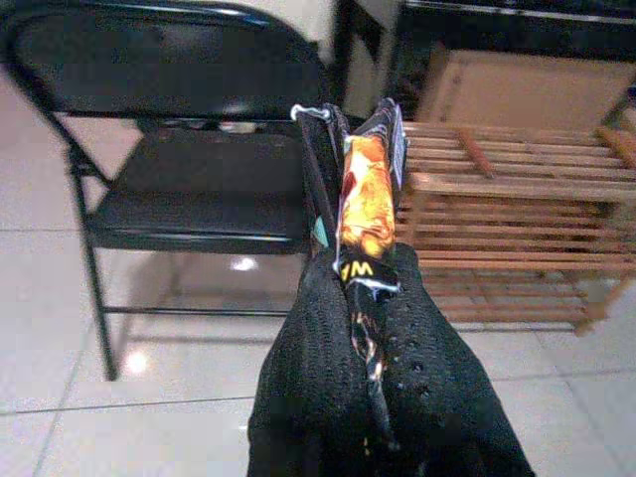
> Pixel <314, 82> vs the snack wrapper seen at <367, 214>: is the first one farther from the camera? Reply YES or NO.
YES
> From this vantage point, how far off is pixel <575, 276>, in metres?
1.142
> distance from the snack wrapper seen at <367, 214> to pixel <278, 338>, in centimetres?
2.7
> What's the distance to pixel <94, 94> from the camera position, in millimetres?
547
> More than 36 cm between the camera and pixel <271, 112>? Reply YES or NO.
YES
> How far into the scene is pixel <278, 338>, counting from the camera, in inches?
2.8
